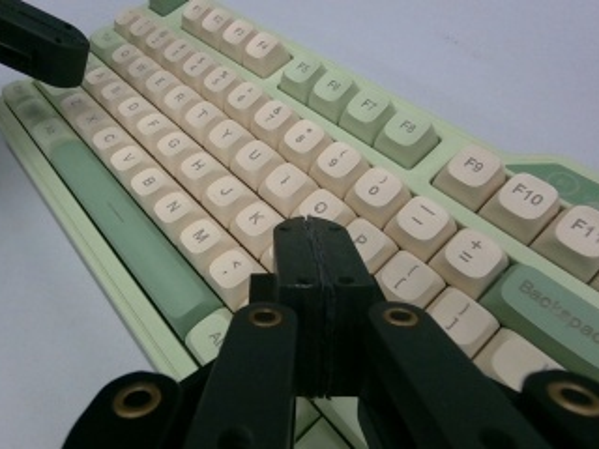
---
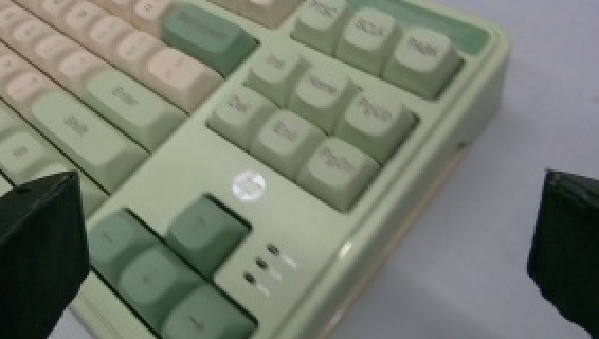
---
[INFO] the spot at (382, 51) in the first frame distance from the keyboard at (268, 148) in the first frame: 4.9 in
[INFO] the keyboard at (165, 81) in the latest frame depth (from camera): 6.2 in
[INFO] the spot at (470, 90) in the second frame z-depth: 5.7 in
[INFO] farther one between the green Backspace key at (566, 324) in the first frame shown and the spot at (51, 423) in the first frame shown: The spot at (51, 423) in the first frame shown
